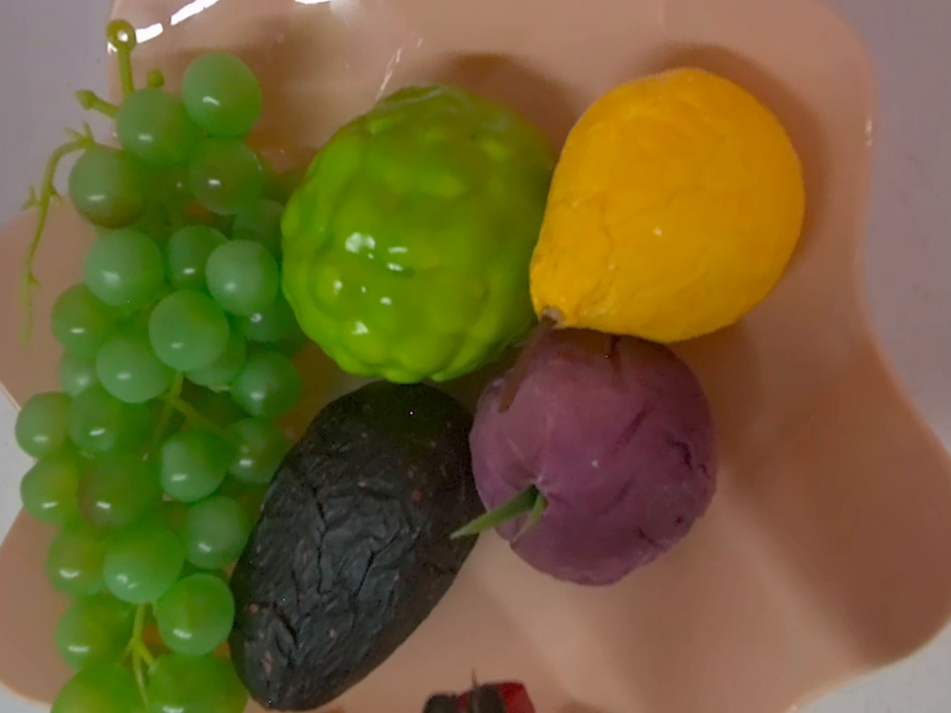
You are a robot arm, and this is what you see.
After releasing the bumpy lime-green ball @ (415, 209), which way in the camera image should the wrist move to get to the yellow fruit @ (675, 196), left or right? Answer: Right.
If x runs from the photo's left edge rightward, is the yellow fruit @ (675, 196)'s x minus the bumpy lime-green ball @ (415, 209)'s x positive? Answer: Yes.
